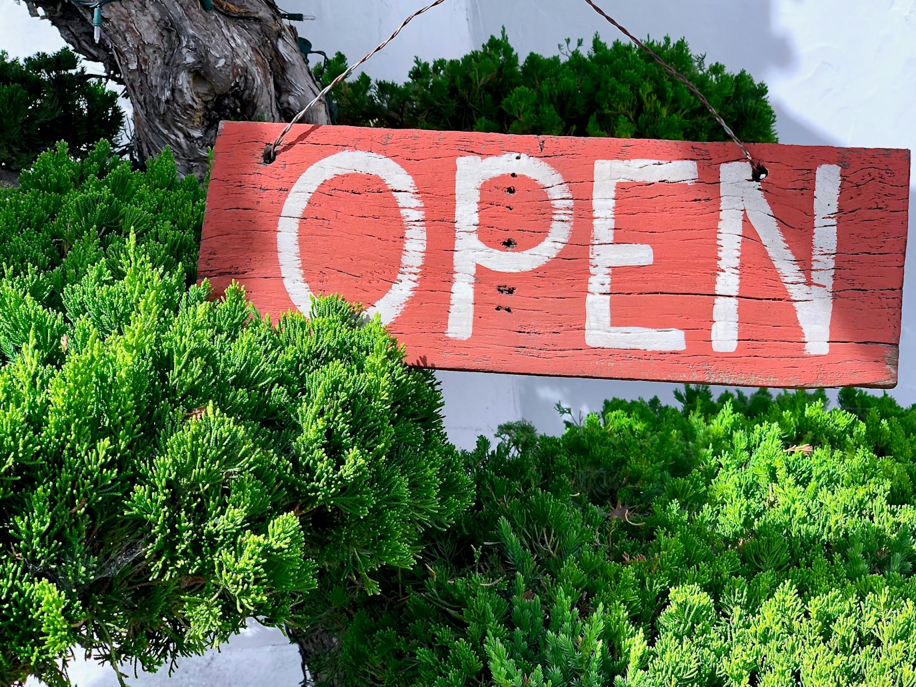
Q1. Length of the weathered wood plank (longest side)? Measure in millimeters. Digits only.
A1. 450

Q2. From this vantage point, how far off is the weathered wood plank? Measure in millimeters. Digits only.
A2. 767

